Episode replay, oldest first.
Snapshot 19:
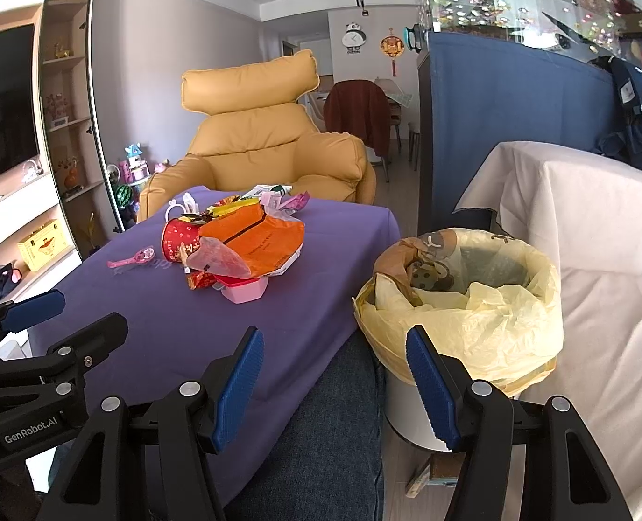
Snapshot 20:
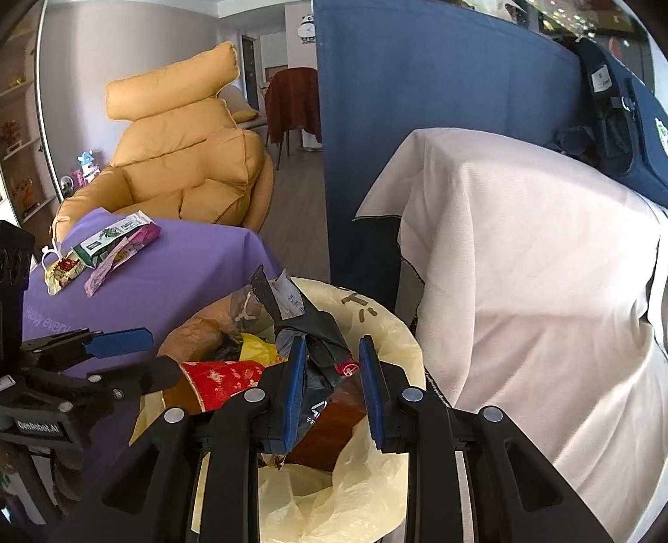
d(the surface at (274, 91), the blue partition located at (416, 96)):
1.77 m.
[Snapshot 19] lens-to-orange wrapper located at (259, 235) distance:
0.39 m.
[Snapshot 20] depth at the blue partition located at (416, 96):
0.39 m.
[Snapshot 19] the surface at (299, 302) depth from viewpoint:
0.35 m.
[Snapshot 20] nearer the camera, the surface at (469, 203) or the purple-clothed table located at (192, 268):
The surface at (469, 203).
